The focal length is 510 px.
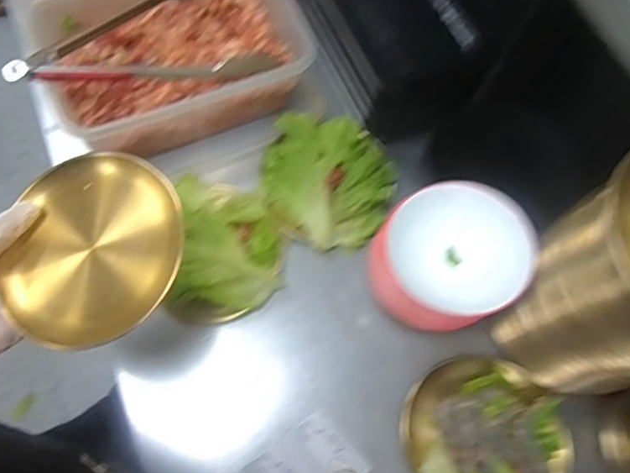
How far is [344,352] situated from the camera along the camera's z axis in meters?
0.587

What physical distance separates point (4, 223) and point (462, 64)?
1.639 feet

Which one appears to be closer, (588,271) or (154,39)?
(588,271)

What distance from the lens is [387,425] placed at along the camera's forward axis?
0.560 meters

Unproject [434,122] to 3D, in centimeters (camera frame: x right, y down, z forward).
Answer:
(14.6, -14.2, 66.0)

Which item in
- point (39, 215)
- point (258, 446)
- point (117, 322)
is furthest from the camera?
point (258, 446)

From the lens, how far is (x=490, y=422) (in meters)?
0.556

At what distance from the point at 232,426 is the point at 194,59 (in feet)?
1.483

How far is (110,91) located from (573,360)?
0.615 m

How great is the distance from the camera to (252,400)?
56.0 centimetres

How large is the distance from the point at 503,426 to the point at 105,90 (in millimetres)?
593

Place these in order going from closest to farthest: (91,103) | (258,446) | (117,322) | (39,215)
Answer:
1. (117,322)
2. (39,215)
3. (258,446)
4. (91,103)

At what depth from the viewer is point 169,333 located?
1.994 feet

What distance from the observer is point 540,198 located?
71.4 centimetres

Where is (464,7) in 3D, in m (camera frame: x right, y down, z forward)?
(0.164, -0.256, 0.597)

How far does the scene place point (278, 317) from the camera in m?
0.595

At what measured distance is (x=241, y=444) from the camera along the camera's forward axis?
0.540m

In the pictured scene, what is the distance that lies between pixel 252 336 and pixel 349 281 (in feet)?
0.433

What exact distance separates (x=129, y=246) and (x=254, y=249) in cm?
21.3

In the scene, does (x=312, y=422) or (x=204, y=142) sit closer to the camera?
(x=312, y=422)

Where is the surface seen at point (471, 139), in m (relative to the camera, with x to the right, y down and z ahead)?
(0.197, -0.124, 0.686)

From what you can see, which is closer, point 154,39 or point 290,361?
point 290,361

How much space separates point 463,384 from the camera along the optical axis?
1.889 ft
